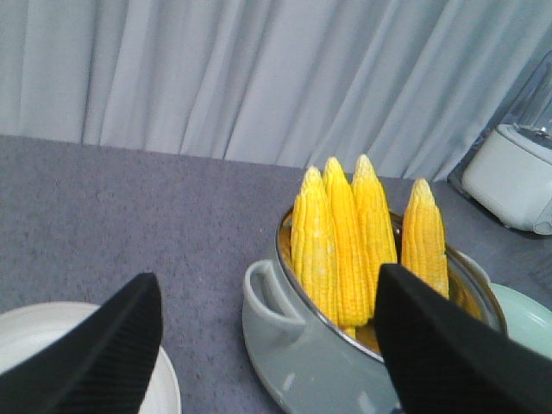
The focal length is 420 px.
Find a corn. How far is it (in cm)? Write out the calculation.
Location: (423, 254)
Endpoints: (402, 240), (444, 237)
Size in pixels = sqrt((444 - 402)^2 + (240 - 237)^2) = 42 px
True size: about 4.5 cm
Distance from the camera = focal length * true size / size in pixels = 420 * 4.5 / 42 = 45.0 cm
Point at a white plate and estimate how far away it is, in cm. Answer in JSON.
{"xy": [29, 328], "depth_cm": 38.8}
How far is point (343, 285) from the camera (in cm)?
43.7
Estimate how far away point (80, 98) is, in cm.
65.6
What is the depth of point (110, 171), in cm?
65.6
